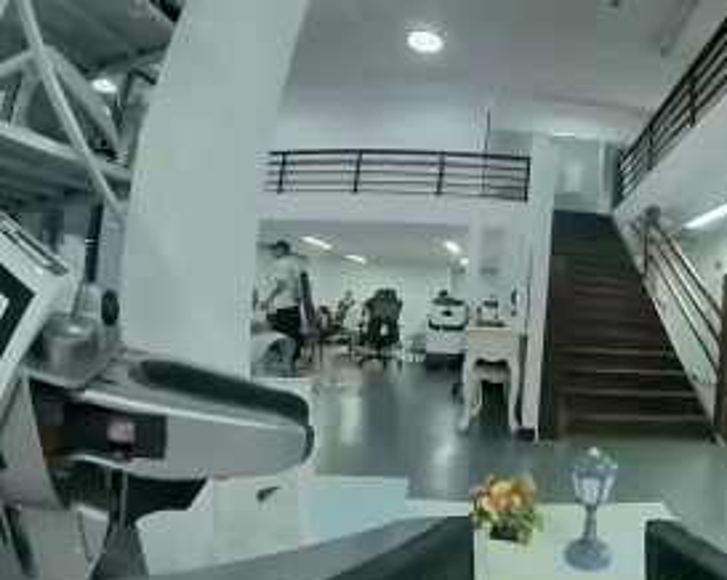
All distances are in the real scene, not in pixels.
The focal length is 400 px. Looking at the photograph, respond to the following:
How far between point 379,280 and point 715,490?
630.1 centimetres

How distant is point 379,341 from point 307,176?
10.797 ft

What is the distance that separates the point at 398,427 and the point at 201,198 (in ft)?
8.073

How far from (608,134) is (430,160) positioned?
10.273 ft

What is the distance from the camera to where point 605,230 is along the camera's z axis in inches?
208.61

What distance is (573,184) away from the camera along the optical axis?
6.188 metres

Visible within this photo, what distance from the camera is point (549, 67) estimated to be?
5822 mm

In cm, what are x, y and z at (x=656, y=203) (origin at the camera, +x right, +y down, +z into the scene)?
(339.6, -117.1, 395.2)

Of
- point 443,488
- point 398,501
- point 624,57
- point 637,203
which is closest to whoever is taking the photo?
point 398,501

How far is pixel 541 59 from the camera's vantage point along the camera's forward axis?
19.136 ft

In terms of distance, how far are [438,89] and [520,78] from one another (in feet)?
4.714

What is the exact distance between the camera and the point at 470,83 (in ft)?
21.223

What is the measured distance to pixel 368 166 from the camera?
7.159 metres

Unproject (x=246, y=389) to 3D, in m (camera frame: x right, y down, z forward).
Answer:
(-0.057, 0.046, 0.205)

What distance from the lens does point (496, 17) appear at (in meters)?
5.574

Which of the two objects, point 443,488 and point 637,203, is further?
point 637,203

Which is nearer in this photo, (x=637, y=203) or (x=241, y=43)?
(x=241, y=43)

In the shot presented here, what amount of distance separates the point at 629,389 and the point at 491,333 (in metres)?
1.220

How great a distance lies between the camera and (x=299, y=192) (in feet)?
24.813

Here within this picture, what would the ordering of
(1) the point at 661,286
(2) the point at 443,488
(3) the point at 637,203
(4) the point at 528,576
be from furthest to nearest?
1. (3) the point at 637,203
2. (1) the point at 661,286
3. (2) the point at 443,488
4. (4) the point at 528,576

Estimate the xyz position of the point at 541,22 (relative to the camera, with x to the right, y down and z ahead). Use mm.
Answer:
(2357, -4317, 5394)

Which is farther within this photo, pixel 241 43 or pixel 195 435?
pixel 241 43

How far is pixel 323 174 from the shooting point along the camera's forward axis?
743.2cm
